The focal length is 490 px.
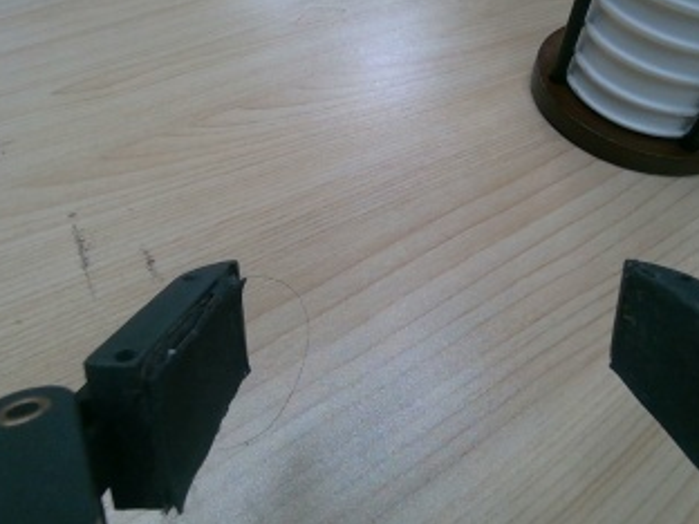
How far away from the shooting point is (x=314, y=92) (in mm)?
235

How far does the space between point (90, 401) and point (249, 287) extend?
10.9cm

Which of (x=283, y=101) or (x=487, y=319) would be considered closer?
(x=487, y=319)

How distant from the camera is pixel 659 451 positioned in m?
0.139

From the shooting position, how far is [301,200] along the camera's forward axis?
0.649 ft

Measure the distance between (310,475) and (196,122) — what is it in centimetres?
16.2

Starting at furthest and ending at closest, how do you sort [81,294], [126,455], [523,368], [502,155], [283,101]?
[283,101] → [502,155] → [81,294] → [523,368] → [126,455]

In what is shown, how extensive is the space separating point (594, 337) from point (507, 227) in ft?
0.172

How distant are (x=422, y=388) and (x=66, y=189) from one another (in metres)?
0.163

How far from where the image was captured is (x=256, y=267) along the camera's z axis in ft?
0.591

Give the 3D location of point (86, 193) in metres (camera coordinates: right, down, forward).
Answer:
(-0.106, -0.028, 0.202)

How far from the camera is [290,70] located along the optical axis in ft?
0.805

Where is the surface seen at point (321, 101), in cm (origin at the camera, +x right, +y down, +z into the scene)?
(-1.3, -7.6, 23.1)

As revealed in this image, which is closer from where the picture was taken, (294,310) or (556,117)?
(294,310)

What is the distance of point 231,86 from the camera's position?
0.239 meters

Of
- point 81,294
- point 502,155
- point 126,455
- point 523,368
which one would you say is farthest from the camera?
point 502,155

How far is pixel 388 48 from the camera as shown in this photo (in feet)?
0.836

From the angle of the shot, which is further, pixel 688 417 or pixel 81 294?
pixel 81 294

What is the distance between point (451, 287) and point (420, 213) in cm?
3.5

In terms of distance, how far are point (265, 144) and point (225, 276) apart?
136 mm

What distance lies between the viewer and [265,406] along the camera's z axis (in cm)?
15.2

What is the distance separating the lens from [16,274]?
181 millimetres

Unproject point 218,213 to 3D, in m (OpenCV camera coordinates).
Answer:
(-0.051, -0.019, 0.195)
